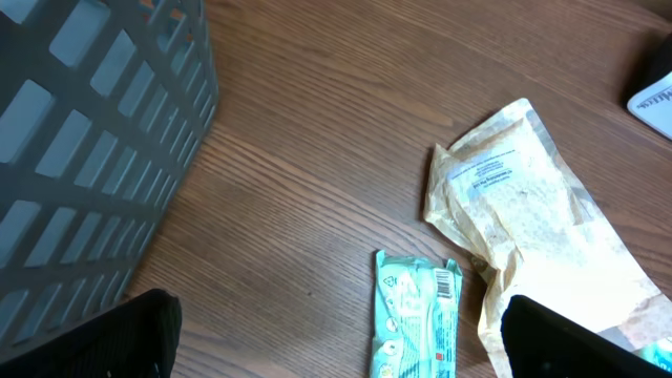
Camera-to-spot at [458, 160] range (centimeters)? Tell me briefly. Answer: The camera is 31.2 cm from the spot at [458, 160].
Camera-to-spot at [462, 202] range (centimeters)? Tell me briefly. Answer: The camera is 29.6 cm from the spot at [462, 202].
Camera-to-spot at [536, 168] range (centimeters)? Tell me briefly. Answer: The camera is 30.9 cm from the spot at [536, 168].
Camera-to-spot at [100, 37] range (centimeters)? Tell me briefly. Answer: The camera is 12.4 cm from the spot at [100, 37].
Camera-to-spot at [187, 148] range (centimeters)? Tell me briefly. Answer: The camera is 27.7 cm from the spot at [187, 148].
